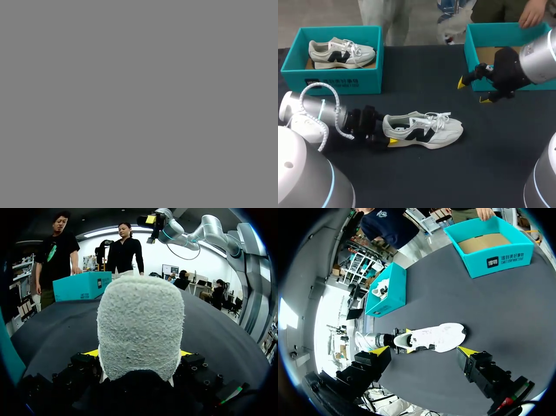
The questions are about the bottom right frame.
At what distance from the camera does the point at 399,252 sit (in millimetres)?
2707

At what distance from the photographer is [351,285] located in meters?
3.252

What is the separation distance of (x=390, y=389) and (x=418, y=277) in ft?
2.811

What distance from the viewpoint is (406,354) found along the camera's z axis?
470mm

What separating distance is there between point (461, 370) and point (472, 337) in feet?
0.461

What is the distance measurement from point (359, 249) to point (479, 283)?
3.425 meters

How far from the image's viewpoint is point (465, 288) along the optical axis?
0.351 metres

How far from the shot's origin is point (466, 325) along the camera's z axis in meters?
0.322

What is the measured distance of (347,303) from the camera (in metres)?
3.135

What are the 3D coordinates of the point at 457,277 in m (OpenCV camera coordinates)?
(0.157, -0.171, 0.380)

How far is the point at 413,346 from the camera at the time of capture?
0.337 meters

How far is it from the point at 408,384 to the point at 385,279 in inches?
31.24

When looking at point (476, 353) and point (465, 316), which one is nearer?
point (476, 353)

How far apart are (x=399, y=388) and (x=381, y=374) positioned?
235mm

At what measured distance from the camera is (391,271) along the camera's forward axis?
50.5 cm

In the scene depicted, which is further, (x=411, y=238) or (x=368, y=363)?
(x=411, y=238)

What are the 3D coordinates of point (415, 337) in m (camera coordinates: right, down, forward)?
(-0.032, 0.087, 0.340)

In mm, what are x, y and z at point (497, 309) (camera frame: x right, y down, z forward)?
(272, -17, 255)

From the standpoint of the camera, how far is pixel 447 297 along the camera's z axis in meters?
0.395

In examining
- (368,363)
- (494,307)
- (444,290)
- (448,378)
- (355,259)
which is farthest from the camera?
(355,259)

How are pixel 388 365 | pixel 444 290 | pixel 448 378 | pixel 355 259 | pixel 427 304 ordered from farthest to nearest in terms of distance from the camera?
1. pixel 355 259
2. pixel 388 365
3. pixel 427 304
4. pixel 444 290
5. pixel 448 378

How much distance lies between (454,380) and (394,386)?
467mm

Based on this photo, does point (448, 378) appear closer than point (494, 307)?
No
